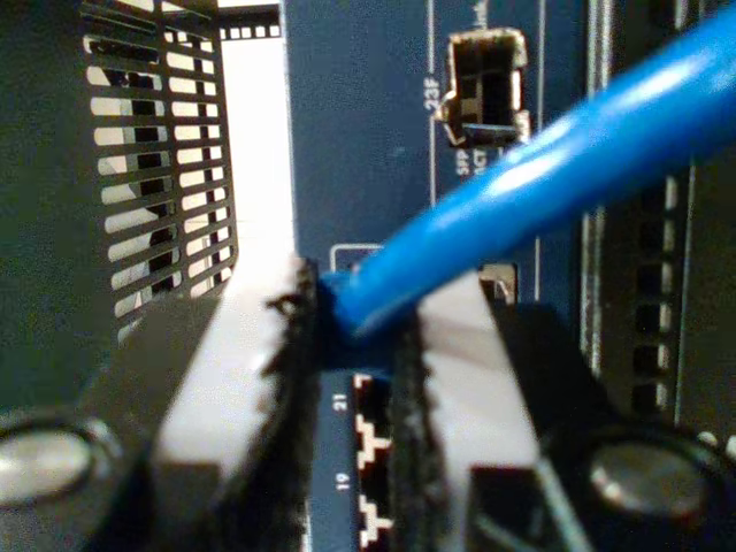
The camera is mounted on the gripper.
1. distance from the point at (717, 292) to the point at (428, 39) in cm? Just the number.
5.2
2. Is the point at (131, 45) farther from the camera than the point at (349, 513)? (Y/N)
Y.
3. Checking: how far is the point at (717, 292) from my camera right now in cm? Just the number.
9.2
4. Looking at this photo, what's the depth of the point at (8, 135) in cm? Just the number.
26.9
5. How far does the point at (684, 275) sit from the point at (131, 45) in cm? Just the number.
34.0
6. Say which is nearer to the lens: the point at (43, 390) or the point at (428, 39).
point at (428, 39)
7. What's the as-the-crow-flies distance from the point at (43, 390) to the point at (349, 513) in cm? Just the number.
21.9
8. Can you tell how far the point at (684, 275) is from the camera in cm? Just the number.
9.3
